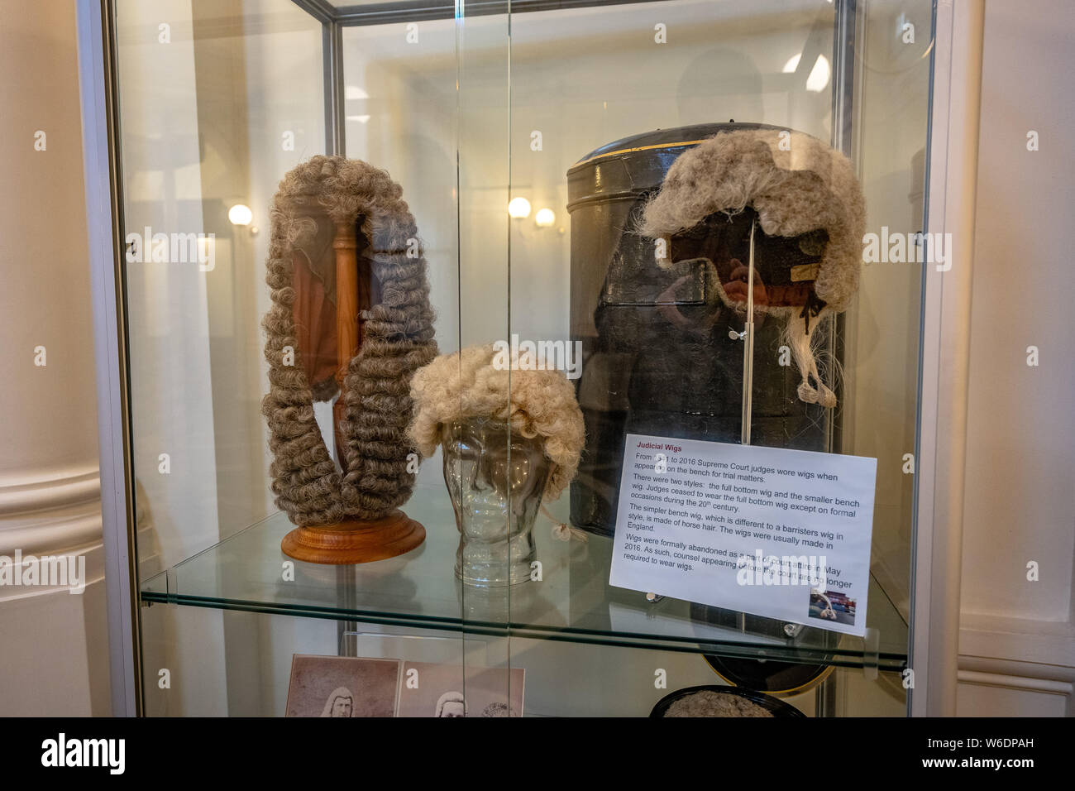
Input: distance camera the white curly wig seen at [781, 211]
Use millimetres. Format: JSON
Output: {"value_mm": 917}
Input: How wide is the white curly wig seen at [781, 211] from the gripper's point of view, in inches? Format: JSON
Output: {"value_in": 9.4}
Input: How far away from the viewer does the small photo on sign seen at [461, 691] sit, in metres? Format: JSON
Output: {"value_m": 1.111}
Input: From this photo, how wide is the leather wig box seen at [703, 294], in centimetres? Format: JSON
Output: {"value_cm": 31.8}
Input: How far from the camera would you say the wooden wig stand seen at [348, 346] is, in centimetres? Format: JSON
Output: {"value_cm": 113.6}
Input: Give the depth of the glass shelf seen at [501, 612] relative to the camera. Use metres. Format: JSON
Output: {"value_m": 1.063}
